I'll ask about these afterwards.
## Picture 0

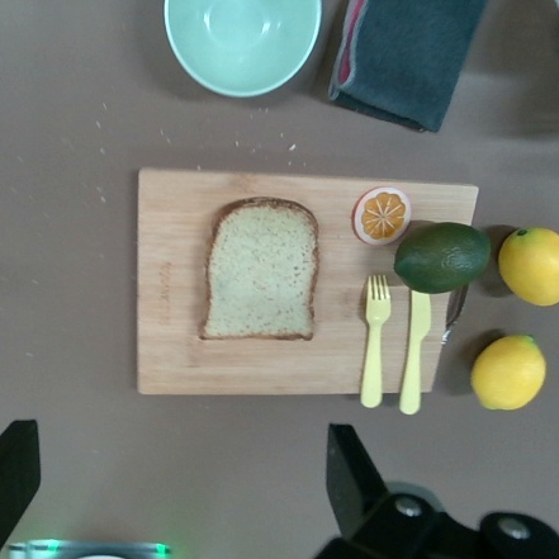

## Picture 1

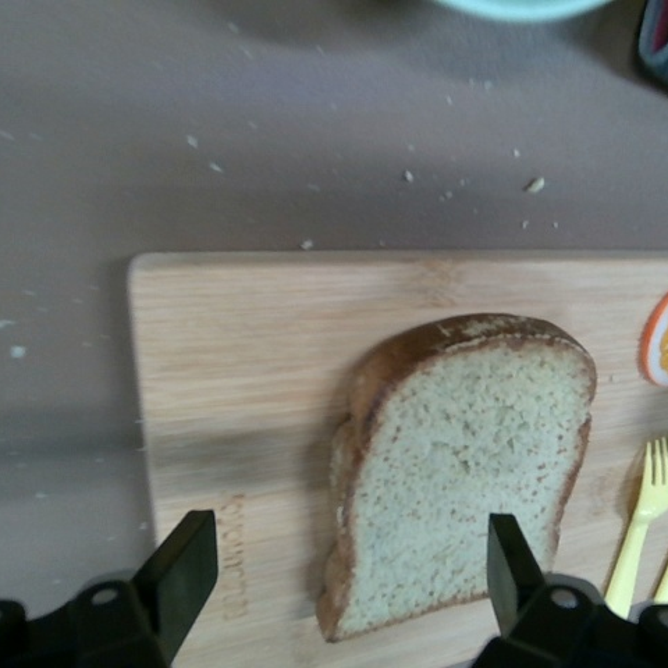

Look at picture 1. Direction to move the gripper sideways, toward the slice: right.
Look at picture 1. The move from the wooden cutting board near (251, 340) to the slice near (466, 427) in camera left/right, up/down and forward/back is 2.9 inches to the right, 1.3 inches down and 1.3 inches forward.
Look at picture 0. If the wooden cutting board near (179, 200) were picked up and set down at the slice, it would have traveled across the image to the right.
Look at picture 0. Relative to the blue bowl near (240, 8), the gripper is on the left.
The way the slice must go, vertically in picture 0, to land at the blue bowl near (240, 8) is up.
